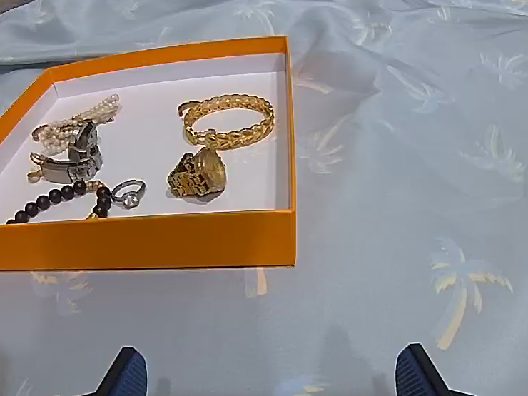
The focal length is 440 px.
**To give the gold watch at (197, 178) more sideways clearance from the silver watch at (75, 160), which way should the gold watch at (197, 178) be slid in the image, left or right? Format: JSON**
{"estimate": "right"}

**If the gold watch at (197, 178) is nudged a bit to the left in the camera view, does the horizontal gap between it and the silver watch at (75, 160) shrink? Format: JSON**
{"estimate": "yes"}

